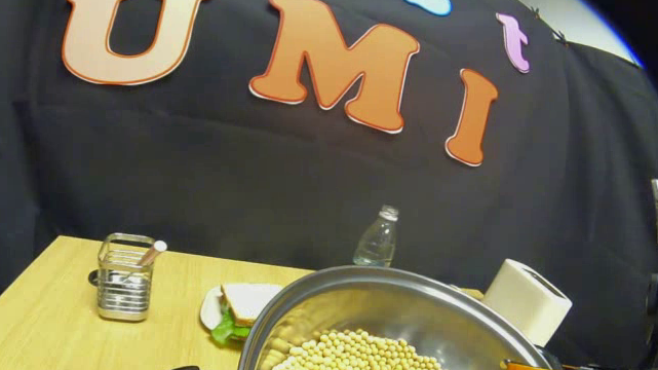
Find the distance between the plate at (211,309) and point (105,89). -> That's roughly 0.537 m.
Find the distance between the steel pot at (388,285) and point (126,222). -> That's roughly 0.613 m.
Find the distance between point (276,250) and point (269,44). -> That's roughly 0.518 m.
Find the distance between point (137,60) and point (190,66). -> That's roughly 0.110 m.
Let me know the depth of the plate at (211,309). -> 0.423 m from the camera.
